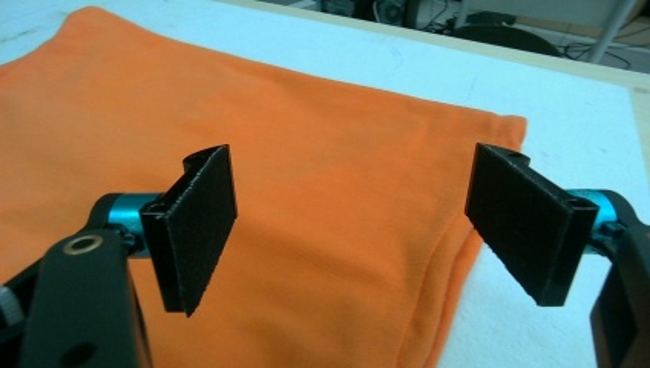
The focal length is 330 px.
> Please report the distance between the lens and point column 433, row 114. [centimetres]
25.5 centimetres.
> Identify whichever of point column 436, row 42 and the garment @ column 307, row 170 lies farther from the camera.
Point column 436, row 42.
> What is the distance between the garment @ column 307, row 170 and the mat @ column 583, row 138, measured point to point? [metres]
0.209 metres.
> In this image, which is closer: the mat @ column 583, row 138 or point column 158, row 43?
The mat @ column 583, row 138.
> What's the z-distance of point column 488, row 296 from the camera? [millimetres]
162 millimetres.
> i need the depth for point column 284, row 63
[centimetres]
32.8 centimetres.
